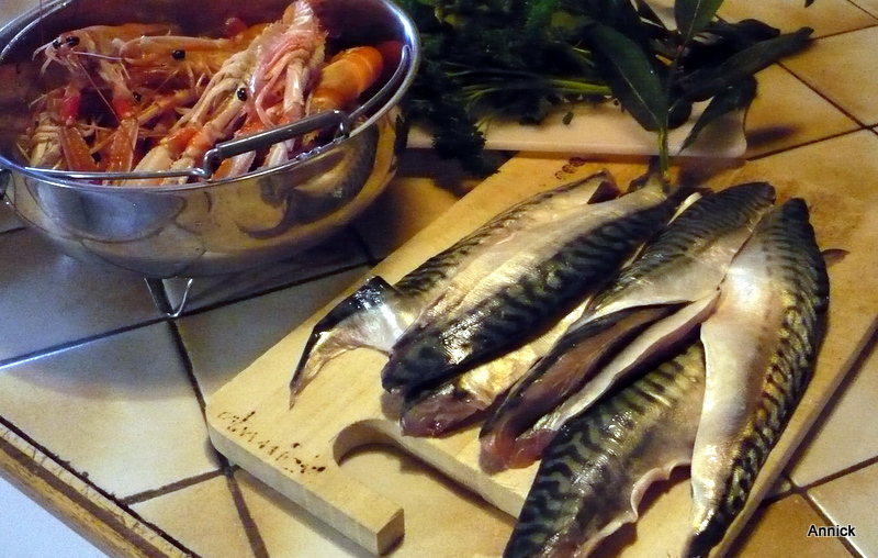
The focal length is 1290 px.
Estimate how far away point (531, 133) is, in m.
0.879
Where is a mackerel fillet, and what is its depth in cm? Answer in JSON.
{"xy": [430, 278], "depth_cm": 71.9}
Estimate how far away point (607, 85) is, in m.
0.895
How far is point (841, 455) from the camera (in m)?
0.688
